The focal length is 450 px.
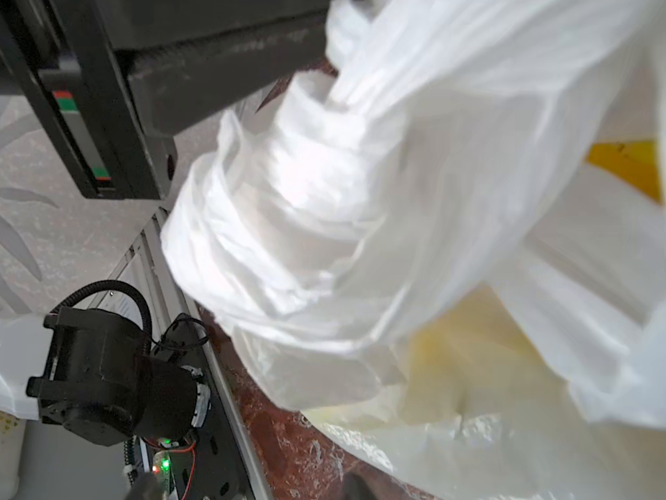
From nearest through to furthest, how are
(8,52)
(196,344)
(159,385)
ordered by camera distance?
1. (8,52)
2. (159,385)
3. (196,344)

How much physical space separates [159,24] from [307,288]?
2.25 inches

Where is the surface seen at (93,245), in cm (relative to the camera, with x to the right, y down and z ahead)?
(-36.0, -0.5, 61.5)

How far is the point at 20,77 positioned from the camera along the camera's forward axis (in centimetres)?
8.7

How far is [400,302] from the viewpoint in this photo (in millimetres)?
69

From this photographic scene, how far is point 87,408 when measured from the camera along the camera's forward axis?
294 mm

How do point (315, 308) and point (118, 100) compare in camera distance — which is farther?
point (118, 100)

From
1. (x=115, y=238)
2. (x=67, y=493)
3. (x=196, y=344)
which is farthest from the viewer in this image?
(x=115, y=238)

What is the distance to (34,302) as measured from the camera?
2.010 feet

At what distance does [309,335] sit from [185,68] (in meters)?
0.061

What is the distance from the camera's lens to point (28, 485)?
1.795 ft

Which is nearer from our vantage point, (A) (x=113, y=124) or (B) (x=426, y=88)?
(B) (x=426, y=88)

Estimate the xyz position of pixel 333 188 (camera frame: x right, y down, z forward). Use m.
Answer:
(0.000, -0.008, 0.064)

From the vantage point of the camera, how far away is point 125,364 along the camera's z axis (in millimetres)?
318

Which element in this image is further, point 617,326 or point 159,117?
point 159,117

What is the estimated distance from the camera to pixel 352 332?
2.71 inches

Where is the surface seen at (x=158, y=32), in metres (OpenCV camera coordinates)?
(-0.035, -0.040, 0.082)

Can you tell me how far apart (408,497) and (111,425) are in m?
0.208

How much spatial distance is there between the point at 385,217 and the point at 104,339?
1.026 ft

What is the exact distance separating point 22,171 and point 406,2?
62.2 cm

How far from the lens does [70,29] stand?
0.078m

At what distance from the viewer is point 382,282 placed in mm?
68

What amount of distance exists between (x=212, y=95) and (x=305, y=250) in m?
0.053
